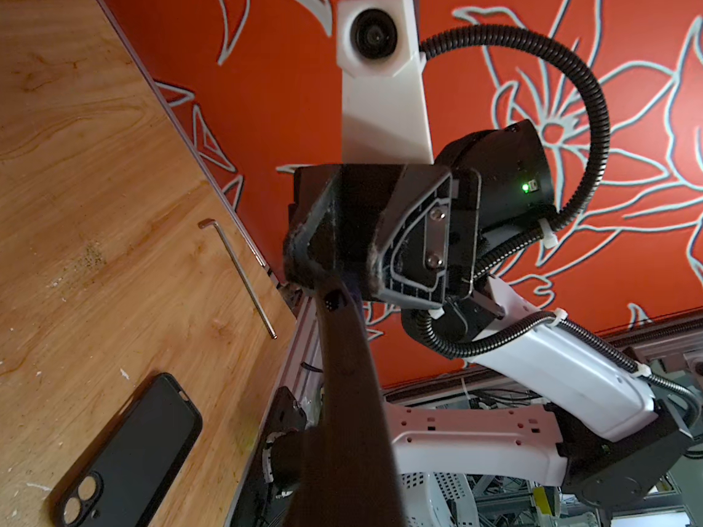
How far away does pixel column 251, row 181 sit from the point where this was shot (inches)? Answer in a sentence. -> From where the picture was taken, pixel column 251, row 181 is about 26.8 in away.
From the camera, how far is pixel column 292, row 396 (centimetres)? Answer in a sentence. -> The camera sees pixel column 292, row 396 at a depth of 60.6 cm.
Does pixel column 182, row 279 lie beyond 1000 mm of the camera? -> No
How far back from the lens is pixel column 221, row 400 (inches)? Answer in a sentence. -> The depth of pixel column 221, row 400 is 18.6 in.
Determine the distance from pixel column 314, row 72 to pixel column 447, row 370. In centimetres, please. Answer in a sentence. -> A straight line from pixel column 314, row 72 to pixel column 447, row 370 would be 56.7 cm long.
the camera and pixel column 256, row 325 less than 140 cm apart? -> Yes
